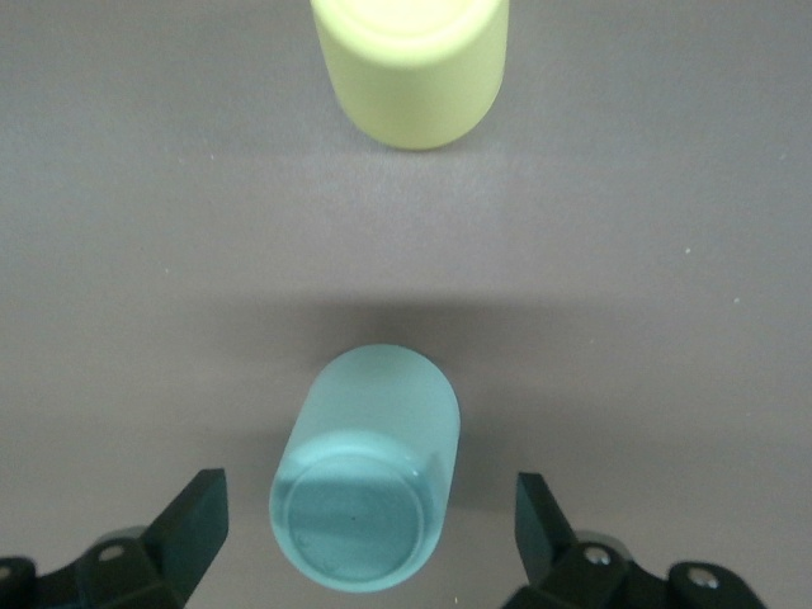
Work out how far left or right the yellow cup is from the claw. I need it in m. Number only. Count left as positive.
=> -0.012
